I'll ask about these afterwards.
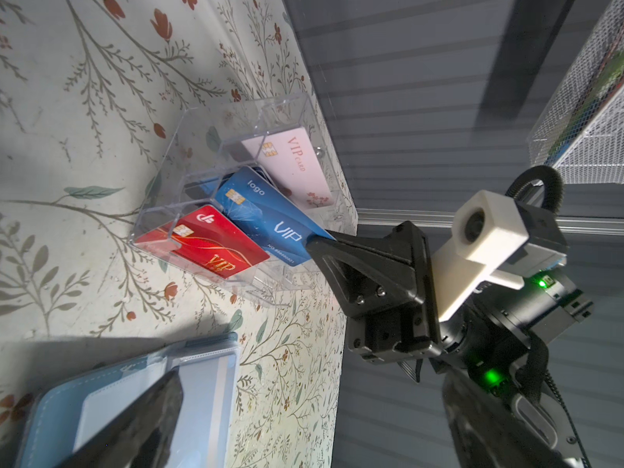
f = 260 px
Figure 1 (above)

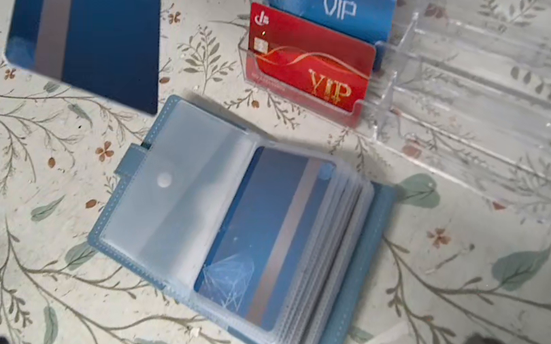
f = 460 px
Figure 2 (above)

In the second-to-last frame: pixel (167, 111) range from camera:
181 millimetres
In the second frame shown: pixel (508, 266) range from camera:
252 millimetres
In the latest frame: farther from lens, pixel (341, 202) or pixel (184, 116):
pixel (184, 116)
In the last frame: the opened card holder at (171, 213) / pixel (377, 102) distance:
137 millimetres
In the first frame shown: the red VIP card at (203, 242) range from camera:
183 millimetres
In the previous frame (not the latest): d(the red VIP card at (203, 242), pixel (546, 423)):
298 millimetres
